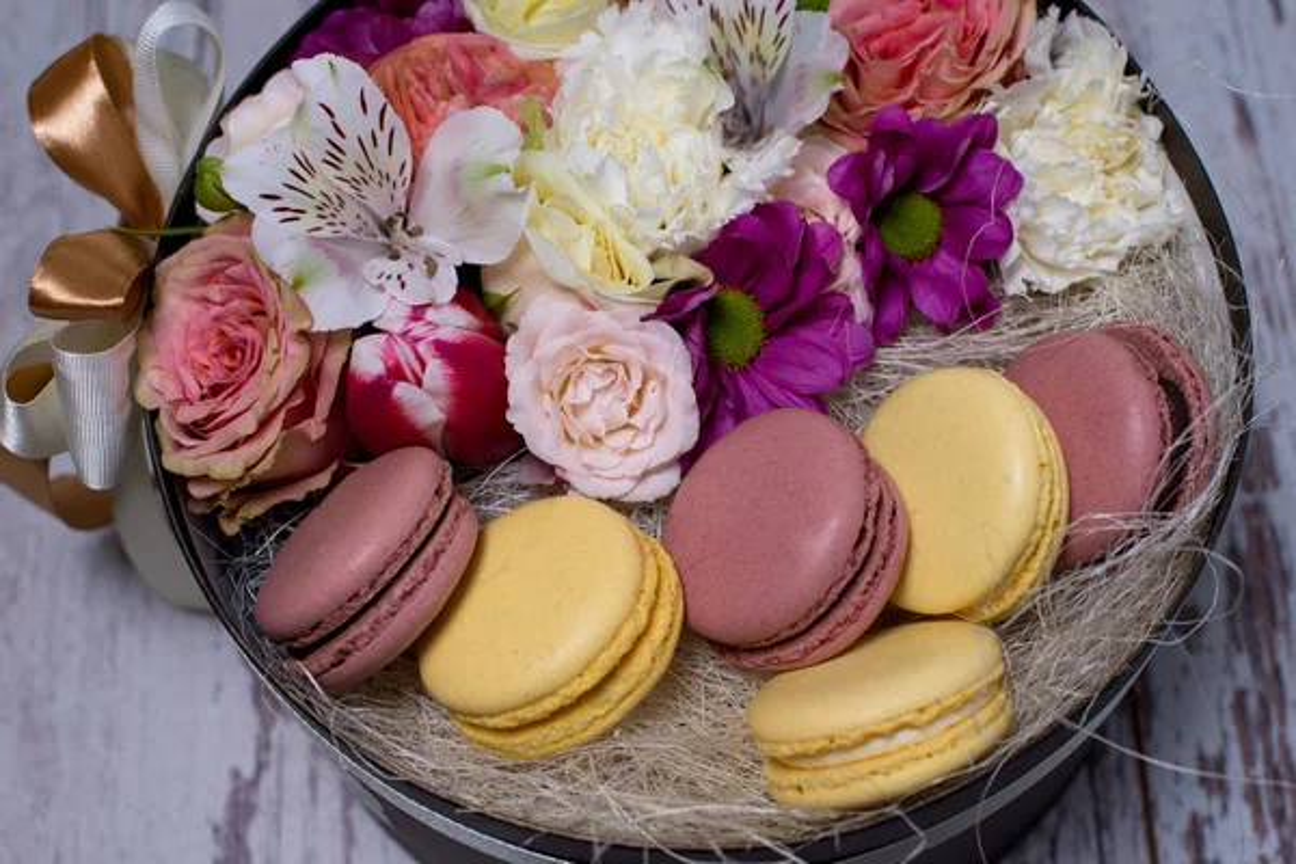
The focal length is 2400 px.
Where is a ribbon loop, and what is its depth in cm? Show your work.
Pixel: (96, 128)
Edges: (65, 55), (139, 227)
Size in pixels = sqrt((139 - 65)**2 + (227 - 55)**2) = 187 px
Physical size ~ 3.4 cm
Distance from the camera = focal length * physical size / size in pixels = 2400 * 3.4 / 187 = 43.6 cm
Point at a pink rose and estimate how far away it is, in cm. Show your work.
Pixel: (240, 381)
Edges: (204, 236), (271, 506)
Size in pixels = sqrt((271 - 204)**2 + (506 - 236)**2) = 278 px
Physical size ~ 4.8 cm
Distance from the camera = focal length * physical size / size in pixels = 2400 * 4.8 / 278 = 41.4 cm
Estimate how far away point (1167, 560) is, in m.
0.407
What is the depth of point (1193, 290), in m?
0.437
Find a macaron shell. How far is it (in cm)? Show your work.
Pixel: (875, 687)
Edges: (752, 731), (1001, 646)
Size in pixels = sqrt((1001 - 752)**2 + (731 - 646)**2) = 263 px
Physical size ~ 4.2 cm
Distance from the camera = focal length * physical size / size in pixels = 2400 * 4.2 / 263 = 38.3 cm
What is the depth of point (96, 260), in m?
0.414
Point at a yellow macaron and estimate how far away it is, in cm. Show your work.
Pixel: (554, 629)
Edges: (461, 731), (640, 534)
Size in pixels = sqrt((640 - 461)**2 + (731 - 534)**2) = 266 px
Physical size ~ 4.5 cm
Distance from the camera = focal length * physical size / size in pixels = 2400 * 4.5 / 266 = 40.6 cm
